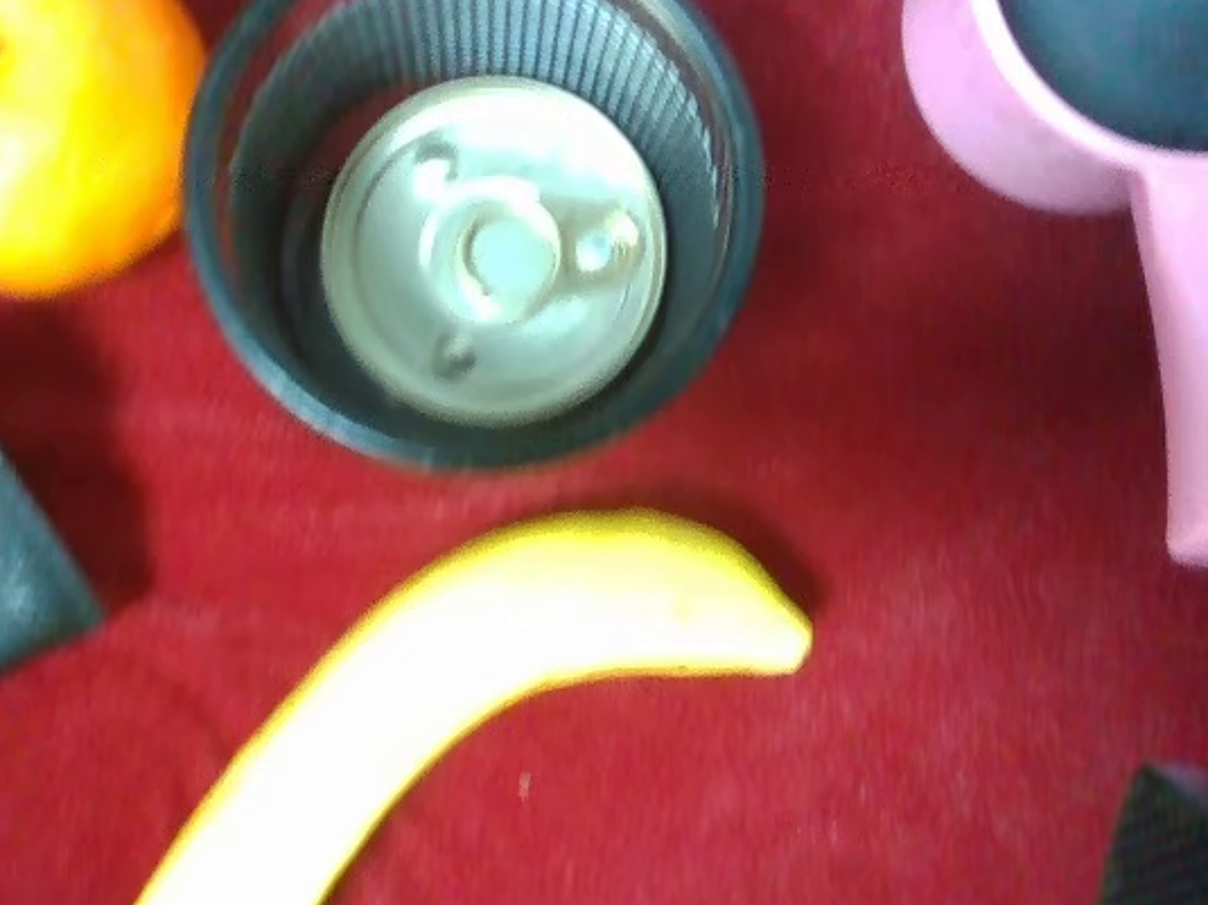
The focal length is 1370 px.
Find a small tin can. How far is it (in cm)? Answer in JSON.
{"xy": [493, 238], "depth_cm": 27.1}
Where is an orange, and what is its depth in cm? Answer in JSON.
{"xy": [1, 118], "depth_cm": 24.9}
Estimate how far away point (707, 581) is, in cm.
27.9
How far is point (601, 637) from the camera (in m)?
0.277
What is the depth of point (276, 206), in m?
0.256
